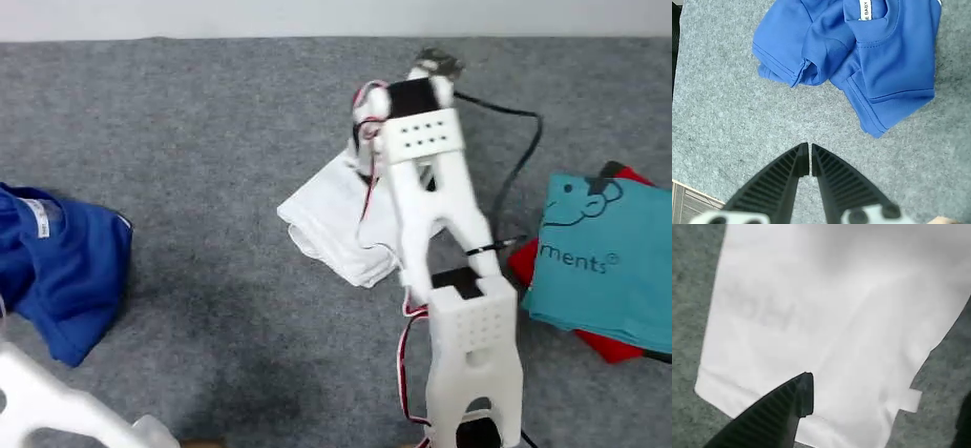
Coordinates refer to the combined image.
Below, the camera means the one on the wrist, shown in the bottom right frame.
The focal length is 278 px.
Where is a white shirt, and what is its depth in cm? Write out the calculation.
Location: (840, 293)
Edge pixels: (722, 245), (929, 352)
Size in the image = sqrt((929 - 722)^2 + (352 - 245)^2) = 233 px
True size: about 15.4 cm
Distance from the camera = focal length * true size / size in the image = 278 * 15.4 / 233 = 18.4 cm
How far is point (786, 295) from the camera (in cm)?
18.7
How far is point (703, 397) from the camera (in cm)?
22.2
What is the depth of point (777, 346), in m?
0.200
